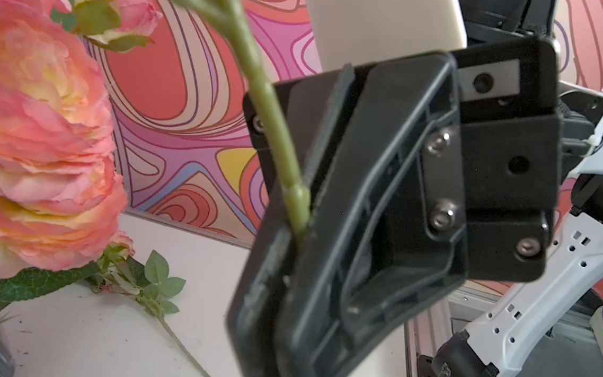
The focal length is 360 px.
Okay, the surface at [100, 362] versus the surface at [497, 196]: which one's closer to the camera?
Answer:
surface at [497, 196]
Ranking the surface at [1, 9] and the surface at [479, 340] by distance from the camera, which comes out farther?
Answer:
surface at [479, 340]
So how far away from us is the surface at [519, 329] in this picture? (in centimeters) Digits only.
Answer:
39.4
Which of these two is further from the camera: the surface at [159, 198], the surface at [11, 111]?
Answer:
surface at [159, 198]
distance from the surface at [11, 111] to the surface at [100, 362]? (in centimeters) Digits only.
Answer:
45.7
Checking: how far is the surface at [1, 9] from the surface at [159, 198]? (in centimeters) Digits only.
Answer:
74.0
